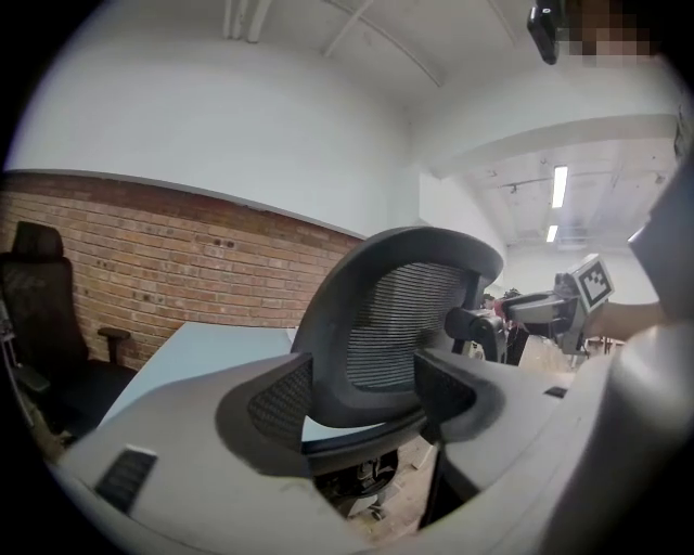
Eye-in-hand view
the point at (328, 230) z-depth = 102.9 cm.
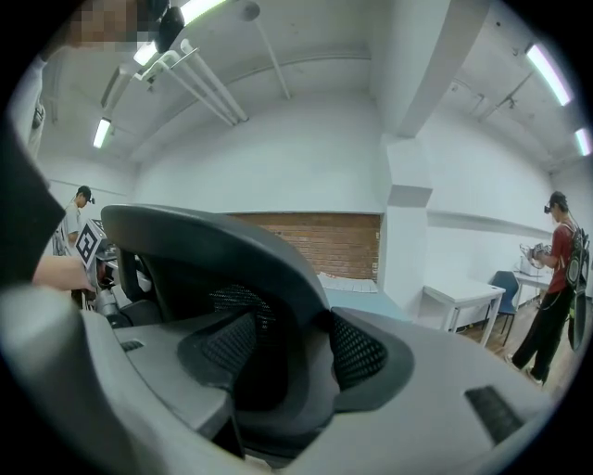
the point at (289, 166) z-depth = 134.1 cm.
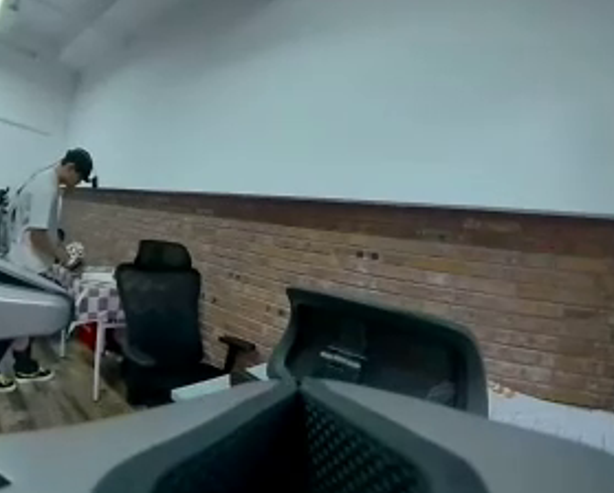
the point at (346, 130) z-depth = 132.7 cm.
